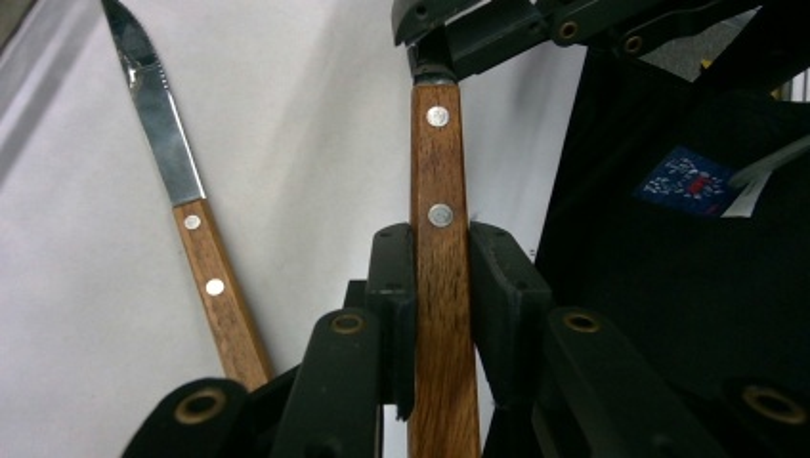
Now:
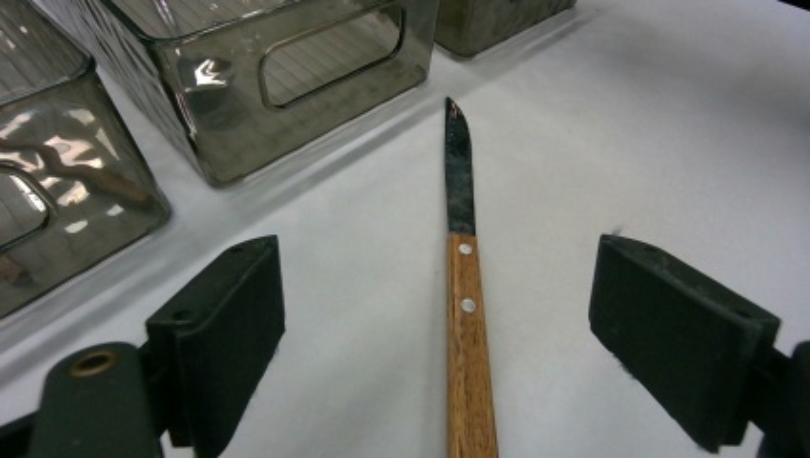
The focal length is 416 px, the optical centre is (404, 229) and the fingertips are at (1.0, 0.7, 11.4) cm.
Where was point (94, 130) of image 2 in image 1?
out of view
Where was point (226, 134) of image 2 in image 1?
out of view
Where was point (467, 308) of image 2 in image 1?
[214, 291]
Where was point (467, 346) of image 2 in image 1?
[227, 329]
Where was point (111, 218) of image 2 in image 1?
out of view
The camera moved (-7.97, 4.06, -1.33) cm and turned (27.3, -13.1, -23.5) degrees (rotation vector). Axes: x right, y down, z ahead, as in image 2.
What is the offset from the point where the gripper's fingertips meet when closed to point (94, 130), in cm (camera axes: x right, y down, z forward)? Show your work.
In image 1: out of view, so can't triangulate
Depth by eye ≈ 13.6 cm
Right of the camera ≈ -10.3 cm
Down from the camera ≈ -3.3 cm
Offset = (right, down, depth) − fingertips = (-10.3, -3.3, 13.6) − (1.0, 0.7, 11.4) = (-11.3, -4.0, 2.2) cm
Between the fingers? no
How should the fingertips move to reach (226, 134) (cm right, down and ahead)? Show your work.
In image 1: out of view, so can't triangulate
Depth by eye ≈ 17.8 cm
Right of the camera = (x − centre x) × depth / focal length = (226 − 404) × 17.8 / 416 = -7.6 cm
Down from the camera = (y − centre y) × depth / focal length = (134 − 229) × 17.8 / 416 = -4.1 cm
Offset = (right, down, depth) − fingertips = (-7.6, -4.1, 17.8) − (1.0, 0.7, 11.4) = (-8.6, -4.8, 6.4) cm
Between the fingers? no
